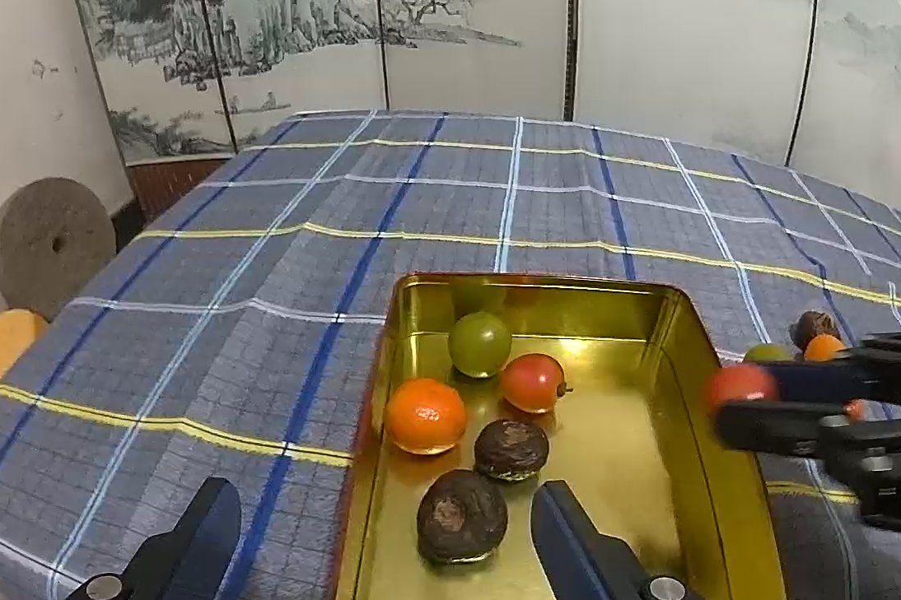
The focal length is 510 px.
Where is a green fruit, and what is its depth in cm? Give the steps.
Pixel: (479, 339)
Opposite edges: (480, 312), (480, 377)
Span in pixels = 377 - 312 = 65 px
True span ≈ 3.6 cm
Depth = focal length · true span / span in pixels = 510 · 3.6 / 65 = 28.2 cm
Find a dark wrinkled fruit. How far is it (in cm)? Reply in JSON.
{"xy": [461, 513], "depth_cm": 20.3}
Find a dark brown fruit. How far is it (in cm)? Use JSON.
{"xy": [809, 324], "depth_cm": 27.2}
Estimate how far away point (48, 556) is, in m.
0.216
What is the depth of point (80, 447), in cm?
27.4
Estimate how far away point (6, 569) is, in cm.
21.3
